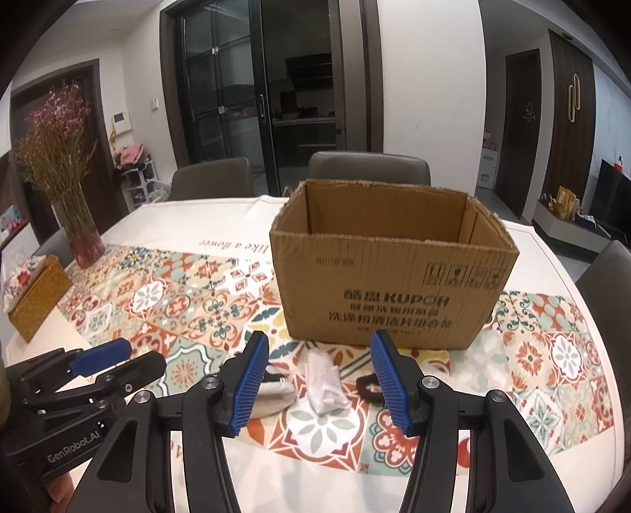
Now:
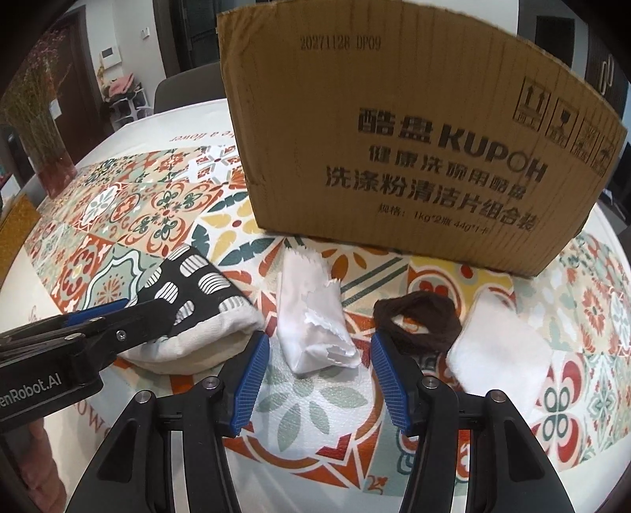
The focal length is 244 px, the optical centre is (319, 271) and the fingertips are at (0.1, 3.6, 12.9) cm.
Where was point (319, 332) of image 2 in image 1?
[329, 393]
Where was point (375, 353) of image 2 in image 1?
[357, 401]
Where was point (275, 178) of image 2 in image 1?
[302, 315]
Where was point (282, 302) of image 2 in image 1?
[309, 380]
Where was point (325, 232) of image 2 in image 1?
[329, 339]
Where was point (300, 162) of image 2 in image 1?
[315, 309]
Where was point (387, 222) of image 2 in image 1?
[363, 334]
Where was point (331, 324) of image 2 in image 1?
[335, 389]
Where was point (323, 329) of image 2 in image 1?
[331, 391]
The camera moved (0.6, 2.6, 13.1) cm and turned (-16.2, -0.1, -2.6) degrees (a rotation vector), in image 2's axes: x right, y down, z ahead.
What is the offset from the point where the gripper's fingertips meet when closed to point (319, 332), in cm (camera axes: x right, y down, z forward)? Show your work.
Match in image 1: (329, 393)
Lens distortion: too large to triangulate
Depth ≈ 11.2 cm
Right of the camera = (x − centre x) × depth ÷ focal length = (319 − 319) × 11.2 ÷ 244 = 0.0 cm
Down from the camera = (y − centre y) × depth ÷ focal length = (332 − 271) × 11.2 ÷ 244 = 2.8 cm
Offset = (right, down, depth) − fingertips = (0.0, 2.8, 11.2) − (0.1, 3.6, 12.9) = (-0.1, -0.8, -1.7) cm
Between the fingers? maybe
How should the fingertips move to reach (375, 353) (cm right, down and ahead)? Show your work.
Match in image 1: (357, 401)
Lens distortion: too large to triangulate
Depth ≈ 11.1 cm
Right of the camera ≈ 2.7 cm
Down from the camera ≈ 3.9 cm
Offset = (right, down, depth) − fingertips = (2.7, 3.9, 11.1) − (0.1, 3.6, 12.9) = (2.6, 0.3, -1.8) cm
Between the fingers? maybe
